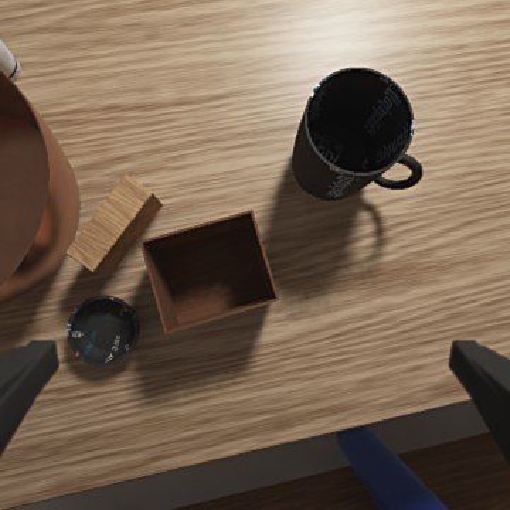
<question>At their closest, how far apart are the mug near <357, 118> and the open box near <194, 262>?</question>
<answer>Around 0.066 meters.</answer>
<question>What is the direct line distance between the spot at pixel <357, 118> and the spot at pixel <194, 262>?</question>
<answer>Around 0.230 meters.</answer>
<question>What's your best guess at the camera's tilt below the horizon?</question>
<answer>Around 85°.</answer>
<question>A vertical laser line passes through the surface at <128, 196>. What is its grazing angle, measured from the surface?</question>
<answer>Around 90°.</answer>
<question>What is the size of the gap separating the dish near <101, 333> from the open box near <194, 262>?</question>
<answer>Around 0.033 meters.</answer>
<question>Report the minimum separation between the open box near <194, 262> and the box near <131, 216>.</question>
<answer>Around 0.022 meters.</answer>
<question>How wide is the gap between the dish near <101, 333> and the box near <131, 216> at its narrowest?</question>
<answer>Around 0.021 meters.</answer>
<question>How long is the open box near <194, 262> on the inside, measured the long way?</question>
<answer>Around 0.100 meters.</answer>
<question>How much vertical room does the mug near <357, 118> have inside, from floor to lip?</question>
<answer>Around 0.116 meters.</answer>
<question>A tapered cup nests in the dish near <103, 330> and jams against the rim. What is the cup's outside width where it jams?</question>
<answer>Around 0.063 meters.</answer>
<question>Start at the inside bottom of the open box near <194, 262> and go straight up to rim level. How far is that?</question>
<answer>Around 0.077 meters.</answer>
